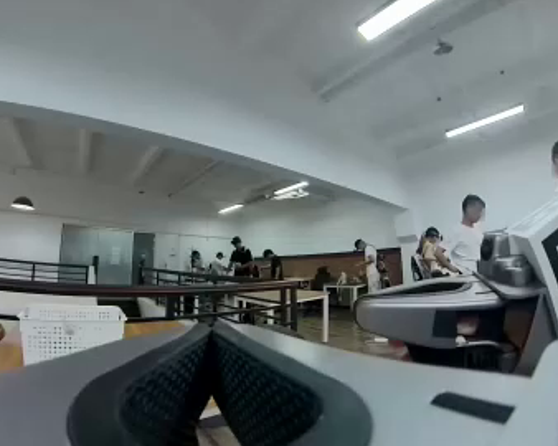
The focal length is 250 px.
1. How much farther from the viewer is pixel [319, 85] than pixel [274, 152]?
82 centimetres
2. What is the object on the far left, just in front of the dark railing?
It is a white plastic basket with small holes in its sides.
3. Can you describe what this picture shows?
A gripper's dark jaws are in the foreground of a large white-walled room with railings, tables, some grey equipment on the right and several people in the background.
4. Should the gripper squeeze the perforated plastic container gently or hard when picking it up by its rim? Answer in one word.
Gently
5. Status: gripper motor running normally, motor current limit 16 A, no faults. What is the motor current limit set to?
The motor current limit is set to 16 A.
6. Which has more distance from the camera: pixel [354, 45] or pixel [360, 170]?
pixel [360, 170]
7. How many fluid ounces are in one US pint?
16 US fluid ounces
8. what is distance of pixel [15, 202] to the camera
354 centimetres
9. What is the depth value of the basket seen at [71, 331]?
55 centimetres
